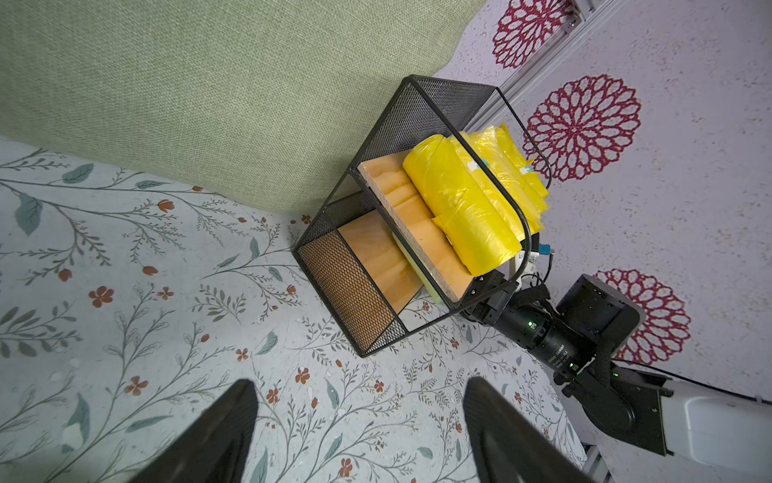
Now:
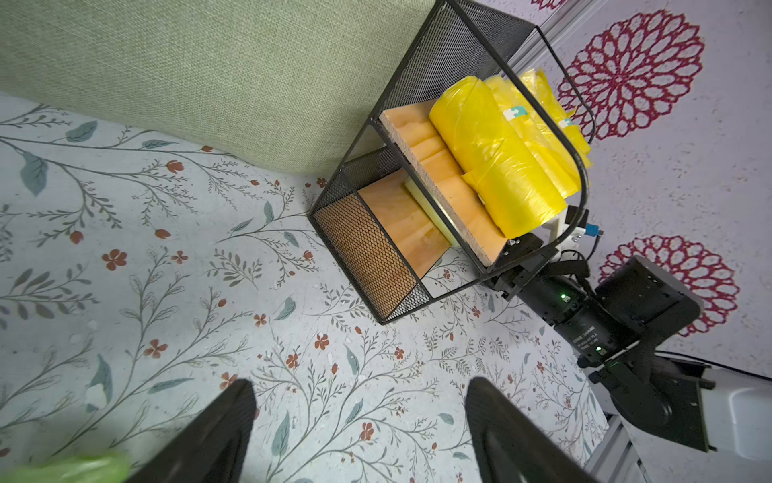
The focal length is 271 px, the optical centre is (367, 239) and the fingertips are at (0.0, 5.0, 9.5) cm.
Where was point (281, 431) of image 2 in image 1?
[258, 469]
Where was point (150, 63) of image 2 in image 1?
[151, 120]
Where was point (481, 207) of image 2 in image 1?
[449, 247]
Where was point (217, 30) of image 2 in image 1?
[214, 95]
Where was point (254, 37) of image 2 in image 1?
[247, 100]
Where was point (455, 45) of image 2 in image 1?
[423, 109]
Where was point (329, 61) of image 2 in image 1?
[313, 120]
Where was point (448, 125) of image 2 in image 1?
[418, 175]
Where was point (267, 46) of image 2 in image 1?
[258, 108]
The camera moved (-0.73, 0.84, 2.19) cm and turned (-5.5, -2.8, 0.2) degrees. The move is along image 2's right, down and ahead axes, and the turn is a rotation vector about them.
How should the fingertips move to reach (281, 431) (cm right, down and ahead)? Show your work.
Same point in image 1: (258, 469)
Lens distortion: small
With the camera's turn undone = (258, 469) rotated by (5.5, 2.8, -0.2) degrees = (281, 424)
Parallax in y = 424 - 431 = -7 px, too small to triangulate
Depth ≈ 23.6 cm
Right of the camera ≈ -7.5 cm
Down from the camera ≈ 15.7 cm
From the fingertips = (right, down, depth) - fingertips = (-7.5, 15.7, 23.6) - (0.0, 5.0, 9.5) = (-7.5, 10.7, 14.1) cm
Between the fingers? no
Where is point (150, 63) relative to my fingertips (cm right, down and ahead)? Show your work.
Same point in image 1: (151, 120)
Lens distortion: small, but non-square pixels can throw off triangulation
Depth ≈ 19.4 cm
Right of the camera ≈ -15.6 cm
Down from the camera ≈ -11.9 cm
From the fingertips = (right, down, depth) - fingertips = (-15.6, -11.9, 19.4) - (0.0, 5.0, 9.5) = (-15.6, -16.9, 9.9) cm
Between the fingers? no
